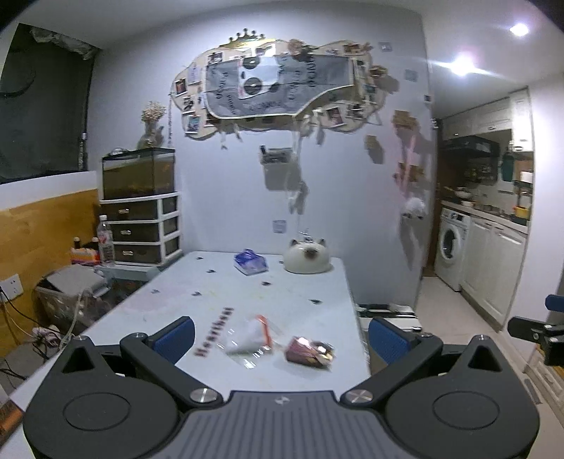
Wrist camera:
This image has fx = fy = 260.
Input: Seen from the reverse side of a transparent slide of this photo, which side of the fish tank is the blue tissue pack on: right or left?
Output: left
Input: Suppose someone pokes the fish tank so it slides right in the picture; does it go toward the centre or away from the centre of the frame?
Output: toward the centre
Input: Is the arm less likely to bump nearby things while moving the white cat-shaped pot seen at 307,260 than while moving the crumpled dark red wrapper?
Output: no
